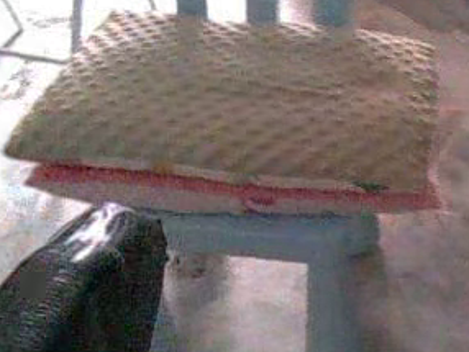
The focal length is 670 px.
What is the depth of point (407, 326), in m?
0.96
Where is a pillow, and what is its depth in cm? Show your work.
Location: (259, 110)
Opposite edges: (38, 100), (432, 130)
Size in the image = sqrt((432 - 38)^2 + (130 - 100)^2) = 395 px
Physical size: about 40.2 cm
Distance from the camera = focal length * physical size / size in the image = 670 * 40.2 / 395 = 68.2 cm
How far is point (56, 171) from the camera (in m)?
0.68
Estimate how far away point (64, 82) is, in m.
0.70
